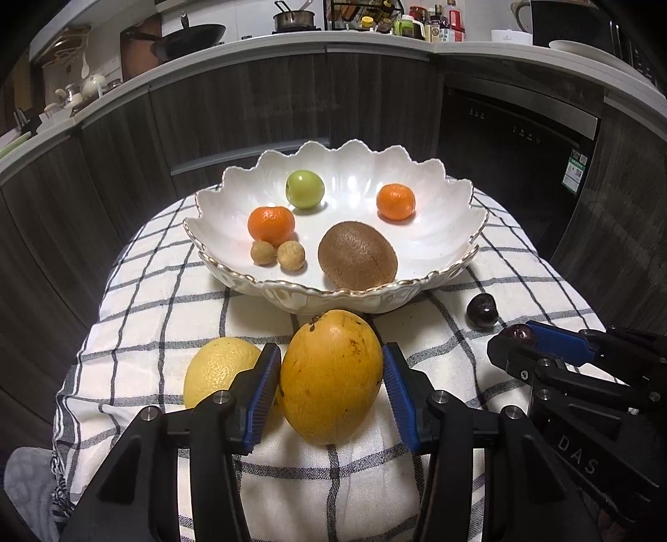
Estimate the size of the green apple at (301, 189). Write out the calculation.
Actual size ≈ 4.6 cm
Opposite edges: (285, 189), (324, 189)
Size in pixels = 324 - 285 = 39 px
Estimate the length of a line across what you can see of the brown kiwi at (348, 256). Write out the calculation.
Actual size ≈ 5.7 cm
Opposite edges: (319, 264), (391, 246)
Size in pixels = sqrt((391 - 319)^2 + (264 - 246)^2) = 74 px
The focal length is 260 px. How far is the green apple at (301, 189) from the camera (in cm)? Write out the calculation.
Depth = focal length * actual size / size in pixels = 260 * 4.6 / 39 = 30.7 cm
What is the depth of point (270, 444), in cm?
13.3
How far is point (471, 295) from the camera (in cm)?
21.4
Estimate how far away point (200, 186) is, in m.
0.813
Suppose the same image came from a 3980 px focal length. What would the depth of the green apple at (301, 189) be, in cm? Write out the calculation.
Depth = focal length * actual size / size in pixels = 3980 * 4.6 / 39 = 469.4 cm
